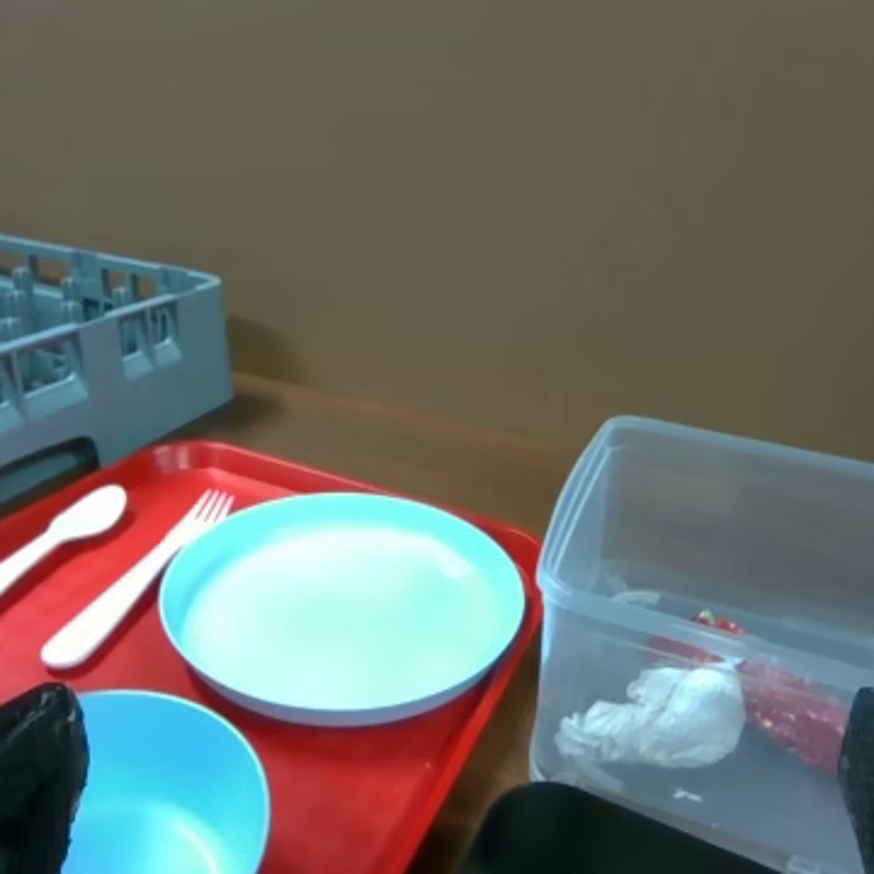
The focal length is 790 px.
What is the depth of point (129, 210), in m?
0.713
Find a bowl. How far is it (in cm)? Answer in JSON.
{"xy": [176, 799], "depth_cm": 28.6}
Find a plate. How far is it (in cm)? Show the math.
Pixel: (343, 598)
Edge pixels: (161, 609), (523, 609)
Apparent span = 523 - 161 = 362 px
Actual span: about 17.8 cm
Depth = focal length * actual span / apparent span = 790 * 17.8 / 362 = 38.8 cm
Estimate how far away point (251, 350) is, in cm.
72.1
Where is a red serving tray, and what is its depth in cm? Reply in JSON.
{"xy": [360, 780], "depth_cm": 31.7}
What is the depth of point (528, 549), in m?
0.464
